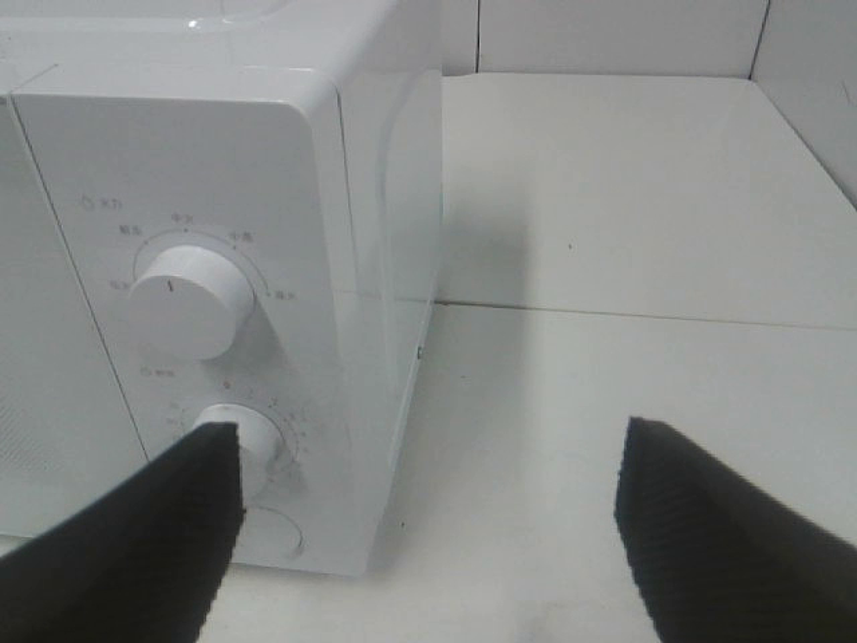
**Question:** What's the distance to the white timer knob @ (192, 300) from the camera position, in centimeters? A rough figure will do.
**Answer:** 22cm

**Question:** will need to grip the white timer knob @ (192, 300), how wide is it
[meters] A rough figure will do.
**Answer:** 0.03m

